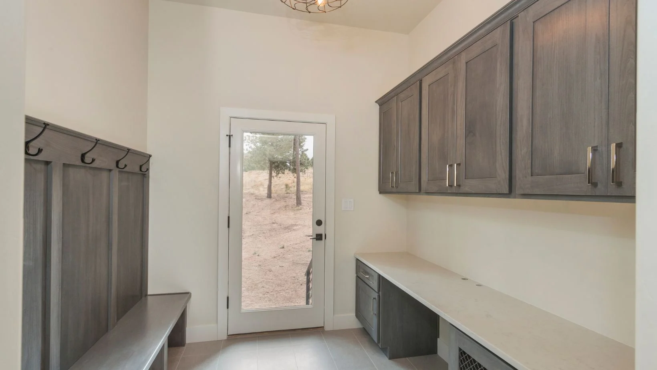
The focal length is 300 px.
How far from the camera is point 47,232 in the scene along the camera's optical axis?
138cm

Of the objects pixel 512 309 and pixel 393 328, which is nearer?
pixel 512 309

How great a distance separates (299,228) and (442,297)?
1.55 meters

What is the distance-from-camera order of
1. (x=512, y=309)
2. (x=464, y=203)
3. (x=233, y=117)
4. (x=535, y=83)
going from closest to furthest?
(x=535, y=83), (x=512, y=309), (x=464, y=203), (x=233, y=117)

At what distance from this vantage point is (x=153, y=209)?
2734 mm

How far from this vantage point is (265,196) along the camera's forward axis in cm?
295

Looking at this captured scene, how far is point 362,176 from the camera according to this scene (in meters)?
3.17

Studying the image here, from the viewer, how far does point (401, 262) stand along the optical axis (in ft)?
9.10

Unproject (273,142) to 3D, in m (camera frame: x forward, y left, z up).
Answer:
(2.97, 0.54, 0.41)

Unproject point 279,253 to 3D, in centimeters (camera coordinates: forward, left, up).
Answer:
(298, 49, -67)

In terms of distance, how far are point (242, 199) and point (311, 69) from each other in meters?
1.47

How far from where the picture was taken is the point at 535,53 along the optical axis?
4.52ft

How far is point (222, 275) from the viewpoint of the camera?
2830mm

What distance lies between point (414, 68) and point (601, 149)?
237cm

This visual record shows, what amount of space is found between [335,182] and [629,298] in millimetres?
2231

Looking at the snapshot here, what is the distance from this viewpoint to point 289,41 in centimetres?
301

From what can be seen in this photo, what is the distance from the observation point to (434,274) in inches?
93.7

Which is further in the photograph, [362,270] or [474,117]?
[362,270]

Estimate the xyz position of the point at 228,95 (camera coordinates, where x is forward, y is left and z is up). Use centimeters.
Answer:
(289, 96, 85)

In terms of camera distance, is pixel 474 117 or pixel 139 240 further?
pixel 139 240

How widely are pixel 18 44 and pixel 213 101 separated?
256 centimetres

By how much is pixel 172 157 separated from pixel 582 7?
2.93 m

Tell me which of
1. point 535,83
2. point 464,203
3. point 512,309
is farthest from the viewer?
point 464,203
